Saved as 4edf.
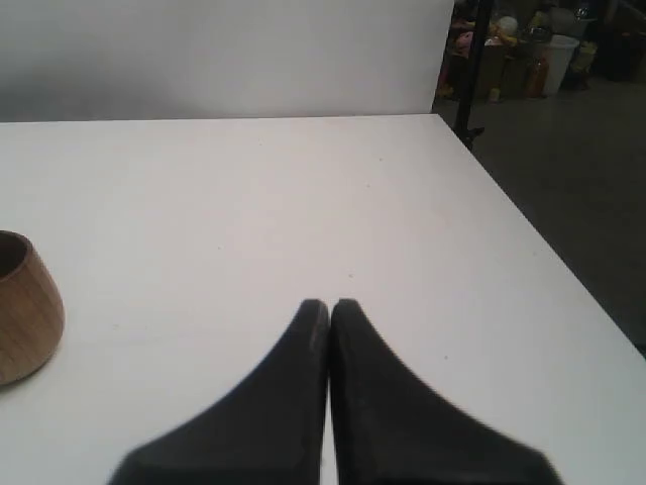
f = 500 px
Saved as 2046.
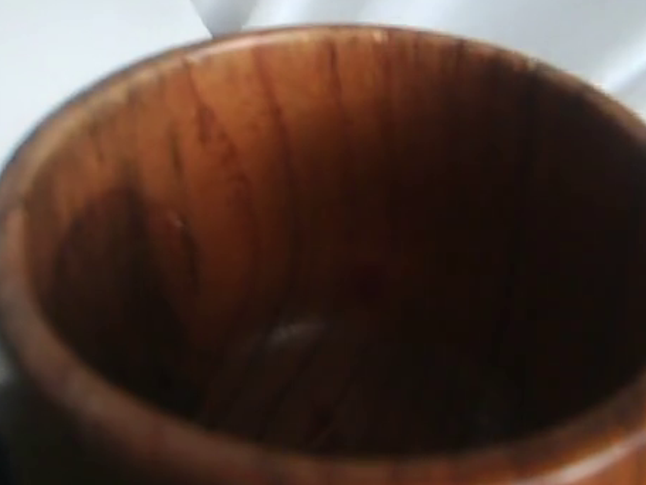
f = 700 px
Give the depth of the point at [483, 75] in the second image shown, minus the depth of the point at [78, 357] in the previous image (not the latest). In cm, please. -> -23.4 centimetres
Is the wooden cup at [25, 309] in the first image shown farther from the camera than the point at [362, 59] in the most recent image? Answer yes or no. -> yes
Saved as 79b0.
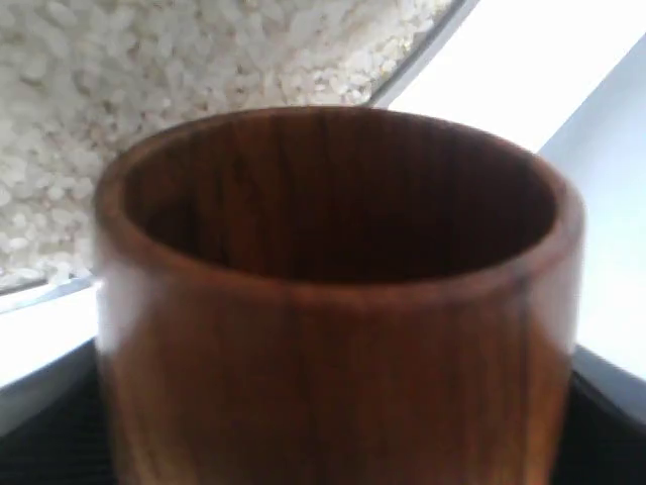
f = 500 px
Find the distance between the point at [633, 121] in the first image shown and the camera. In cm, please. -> 302.1 centimetres
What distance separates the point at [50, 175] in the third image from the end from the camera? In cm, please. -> 53.5 centimetres
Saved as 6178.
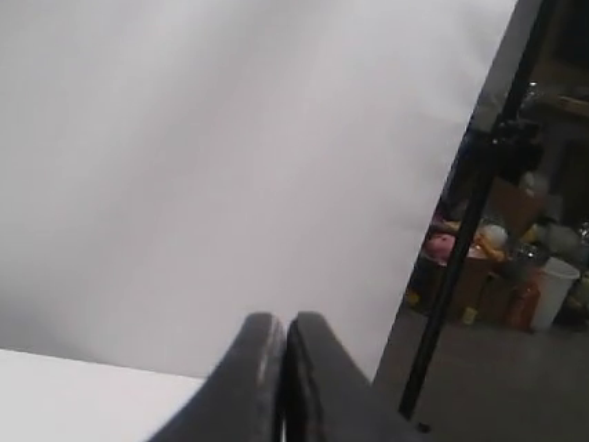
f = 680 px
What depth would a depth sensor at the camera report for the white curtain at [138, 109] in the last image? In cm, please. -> 71.3 centimetres
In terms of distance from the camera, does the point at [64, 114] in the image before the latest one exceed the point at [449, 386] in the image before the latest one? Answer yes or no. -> yes
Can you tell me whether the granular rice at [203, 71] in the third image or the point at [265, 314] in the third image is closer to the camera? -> the point at [265, 314] in the third image
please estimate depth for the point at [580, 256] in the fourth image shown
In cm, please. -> 406.1 centimetres
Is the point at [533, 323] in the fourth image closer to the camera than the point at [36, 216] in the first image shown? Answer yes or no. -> no
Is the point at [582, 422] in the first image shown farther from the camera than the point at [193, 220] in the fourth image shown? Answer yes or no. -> no
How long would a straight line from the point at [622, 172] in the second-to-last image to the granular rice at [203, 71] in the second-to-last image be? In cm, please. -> 41.0 centimetres
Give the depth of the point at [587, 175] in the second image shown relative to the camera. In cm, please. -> 9.3 centimetres
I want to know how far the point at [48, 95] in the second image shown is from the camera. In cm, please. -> 59.7 centimetres
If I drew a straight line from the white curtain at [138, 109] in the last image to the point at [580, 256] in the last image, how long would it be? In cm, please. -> 383.1 centimetres
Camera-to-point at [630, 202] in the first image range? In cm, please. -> 220.1 centimetres
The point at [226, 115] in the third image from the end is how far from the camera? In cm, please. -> 10.3 centimetres
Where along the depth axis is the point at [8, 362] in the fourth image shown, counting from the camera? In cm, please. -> 73.4 centimetres
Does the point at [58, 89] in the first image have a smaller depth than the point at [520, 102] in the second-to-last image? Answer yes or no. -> no
